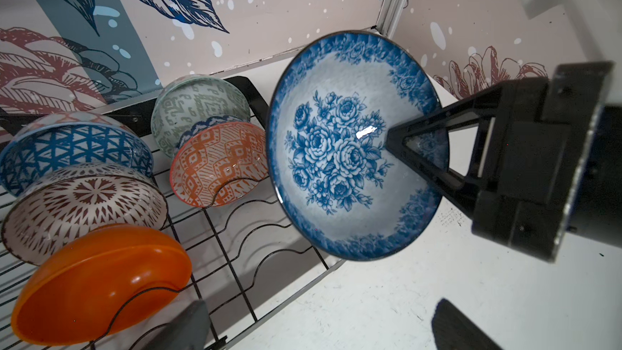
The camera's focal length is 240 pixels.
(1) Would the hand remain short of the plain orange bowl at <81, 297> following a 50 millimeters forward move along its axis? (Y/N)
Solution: Y
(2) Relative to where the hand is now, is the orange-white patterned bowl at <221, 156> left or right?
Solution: Left for the orange-white patterned bowl at <221, 156>.
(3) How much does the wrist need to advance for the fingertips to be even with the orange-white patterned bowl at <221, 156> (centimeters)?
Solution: I'd say 23 centimeters.
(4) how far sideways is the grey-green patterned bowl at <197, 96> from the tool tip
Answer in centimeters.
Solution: Around 16 centimeters left.
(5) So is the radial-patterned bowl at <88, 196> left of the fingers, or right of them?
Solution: It's left for the radial-patterned bowl at <88, 196>.
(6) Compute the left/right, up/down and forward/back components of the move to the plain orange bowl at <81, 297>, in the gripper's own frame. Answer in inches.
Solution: Measured from the fingertips in the gripper frame, the plain orange bowl at <81, 297> lies 8 inches left, 4 inches down and 3 inches forward.
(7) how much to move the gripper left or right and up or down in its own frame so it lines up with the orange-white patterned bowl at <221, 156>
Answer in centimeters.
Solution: Go 13 centimeters left and 4 centimeters down.
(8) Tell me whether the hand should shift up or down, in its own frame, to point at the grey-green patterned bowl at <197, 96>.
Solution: It's up.
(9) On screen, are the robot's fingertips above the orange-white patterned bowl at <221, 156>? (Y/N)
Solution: N.
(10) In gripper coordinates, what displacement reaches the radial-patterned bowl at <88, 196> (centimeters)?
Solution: It's 24 centimeters left, 5 centimeters down and 16 centimeters forward.
